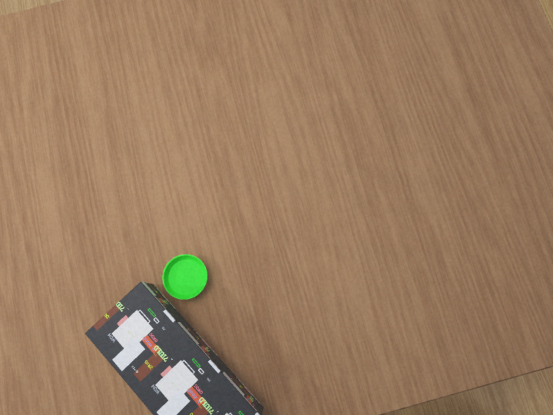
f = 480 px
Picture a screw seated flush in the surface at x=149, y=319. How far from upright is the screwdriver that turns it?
About 0 deg.
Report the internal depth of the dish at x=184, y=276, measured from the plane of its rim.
About 0.9 cm.
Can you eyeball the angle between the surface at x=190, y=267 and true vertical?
About 90 deg.
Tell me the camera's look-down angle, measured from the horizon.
About 78 deg.
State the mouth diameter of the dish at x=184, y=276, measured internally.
About 5.7 cm.
